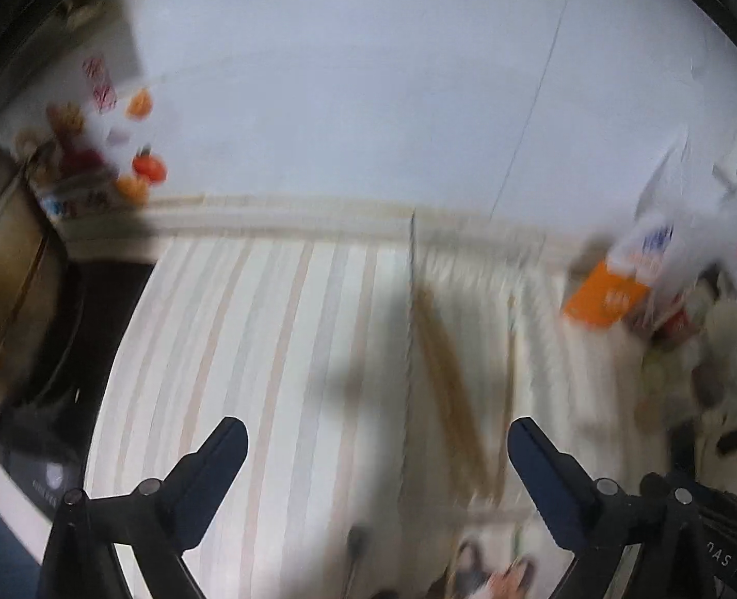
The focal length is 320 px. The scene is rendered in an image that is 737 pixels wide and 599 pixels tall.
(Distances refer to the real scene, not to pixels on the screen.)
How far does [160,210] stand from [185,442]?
13.83 inches

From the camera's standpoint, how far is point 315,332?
1.166 ft

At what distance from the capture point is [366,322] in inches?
14.47

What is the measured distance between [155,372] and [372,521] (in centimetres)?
29.9

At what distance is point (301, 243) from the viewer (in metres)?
0.434

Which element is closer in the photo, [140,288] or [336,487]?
[336,487]

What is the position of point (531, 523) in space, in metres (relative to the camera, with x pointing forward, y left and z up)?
(0.234, -0.169, -0.227)

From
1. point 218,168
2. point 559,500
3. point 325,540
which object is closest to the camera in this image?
point 559,500

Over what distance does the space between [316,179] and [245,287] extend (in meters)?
0.163

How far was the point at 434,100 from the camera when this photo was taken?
0.885 feet

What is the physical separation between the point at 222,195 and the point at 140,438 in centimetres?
33.0

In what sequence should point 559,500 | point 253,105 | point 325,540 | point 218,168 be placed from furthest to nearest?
point 218,168 > point 253,105 > point 325,540 > point 559,500

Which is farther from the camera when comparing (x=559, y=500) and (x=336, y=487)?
(x=336, y=487)

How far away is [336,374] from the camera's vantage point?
0.330 m

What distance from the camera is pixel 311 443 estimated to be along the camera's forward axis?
11.17 inches

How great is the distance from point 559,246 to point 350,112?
0.333m

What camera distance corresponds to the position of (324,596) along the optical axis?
19.2 cm

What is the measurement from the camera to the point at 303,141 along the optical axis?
32.5cm

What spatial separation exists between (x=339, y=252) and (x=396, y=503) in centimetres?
31.4

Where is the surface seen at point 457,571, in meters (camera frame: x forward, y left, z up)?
(0.208, -0.084, -0.255)

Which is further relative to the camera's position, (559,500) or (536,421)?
(536,421)

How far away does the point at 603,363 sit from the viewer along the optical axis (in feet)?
1.131

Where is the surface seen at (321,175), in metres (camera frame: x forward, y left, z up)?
(0.366, 0.057, 0.152)
